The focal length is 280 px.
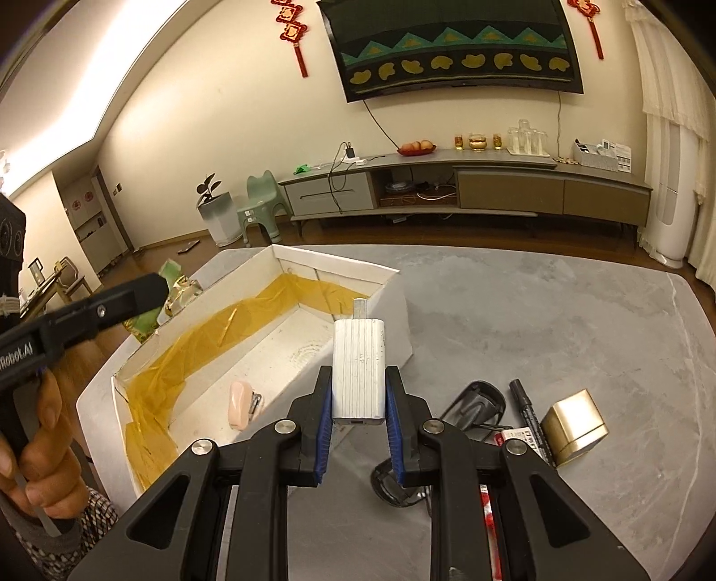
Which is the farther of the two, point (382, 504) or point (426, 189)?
point (426, 189)

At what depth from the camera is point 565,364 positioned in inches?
9.73

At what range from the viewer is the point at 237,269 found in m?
0.351

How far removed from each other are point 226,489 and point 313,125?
2.038 m

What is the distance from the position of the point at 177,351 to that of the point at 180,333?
2.5cm

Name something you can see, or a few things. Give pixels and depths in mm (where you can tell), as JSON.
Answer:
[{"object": "ceiling", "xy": [68, 107]}, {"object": "grey worktop", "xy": [560, 321], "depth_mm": 296}]

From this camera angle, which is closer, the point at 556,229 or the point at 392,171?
the point at 556,229

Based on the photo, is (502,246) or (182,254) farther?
(182,254)

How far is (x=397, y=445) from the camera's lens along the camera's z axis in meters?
0.075

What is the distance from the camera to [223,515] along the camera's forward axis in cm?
5.4

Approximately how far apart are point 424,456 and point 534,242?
4.953ft

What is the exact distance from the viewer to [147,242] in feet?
11.699

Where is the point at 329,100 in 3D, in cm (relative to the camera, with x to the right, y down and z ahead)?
(-18.7, -134.2, 146.0)

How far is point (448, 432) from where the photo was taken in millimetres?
74

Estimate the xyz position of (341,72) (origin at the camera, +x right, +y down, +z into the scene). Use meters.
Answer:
(-0.097, -1.380, 1.216)

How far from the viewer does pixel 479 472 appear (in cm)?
6.2

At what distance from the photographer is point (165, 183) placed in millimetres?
2525

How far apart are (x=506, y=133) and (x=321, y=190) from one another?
46.81 inches
